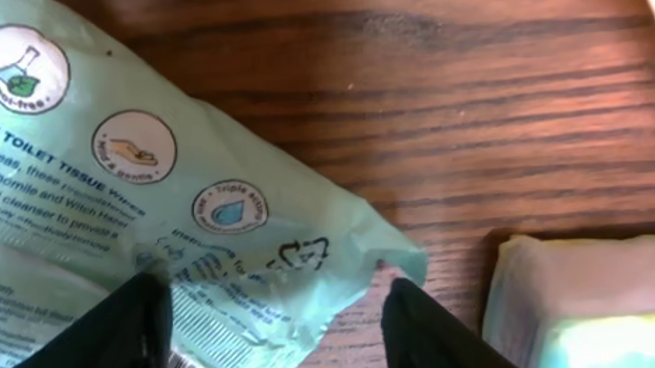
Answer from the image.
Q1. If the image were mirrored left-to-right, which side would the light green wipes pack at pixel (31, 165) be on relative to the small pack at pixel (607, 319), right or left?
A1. right

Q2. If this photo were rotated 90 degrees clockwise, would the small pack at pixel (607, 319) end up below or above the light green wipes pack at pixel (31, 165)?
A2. below

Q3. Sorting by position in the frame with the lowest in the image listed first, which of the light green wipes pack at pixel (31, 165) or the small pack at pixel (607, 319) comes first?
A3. the small pack

